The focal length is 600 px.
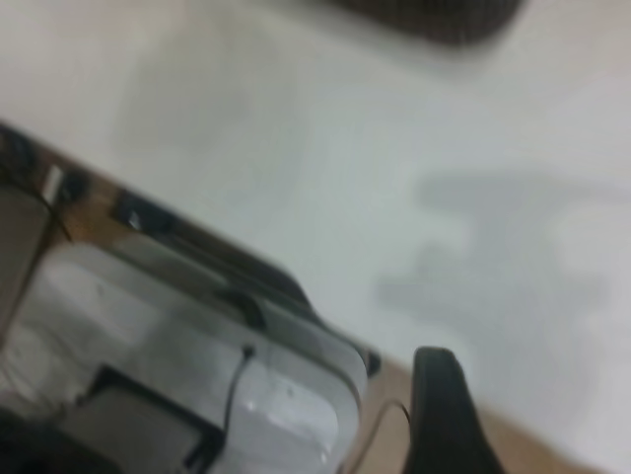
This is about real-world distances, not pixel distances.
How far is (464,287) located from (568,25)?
0.658 feet

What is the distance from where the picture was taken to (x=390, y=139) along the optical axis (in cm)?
45.4

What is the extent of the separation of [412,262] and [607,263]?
137 millimetres

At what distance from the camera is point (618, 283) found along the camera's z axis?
0.433m

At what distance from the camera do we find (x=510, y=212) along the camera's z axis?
1.452ft

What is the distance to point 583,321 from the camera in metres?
0.439

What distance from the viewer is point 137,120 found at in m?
0.486

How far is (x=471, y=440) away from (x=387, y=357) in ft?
1.253

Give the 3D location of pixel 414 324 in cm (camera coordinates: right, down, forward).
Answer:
(8.0, 6.3, 46.0)

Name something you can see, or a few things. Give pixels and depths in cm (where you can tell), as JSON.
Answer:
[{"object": "silver case", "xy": [177, 336]}, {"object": "basket", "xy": [434, 18], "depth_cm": 44.3}]

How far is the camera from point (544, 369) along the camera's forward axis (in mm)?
446

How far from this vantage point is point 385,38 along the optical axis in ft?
1.476

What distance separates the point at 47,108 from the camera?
19.60 inches

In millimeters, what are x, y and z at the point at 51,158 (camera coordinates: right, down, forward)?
(-214, -69, 501)

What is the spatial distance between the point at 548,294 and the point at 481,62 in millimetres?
176
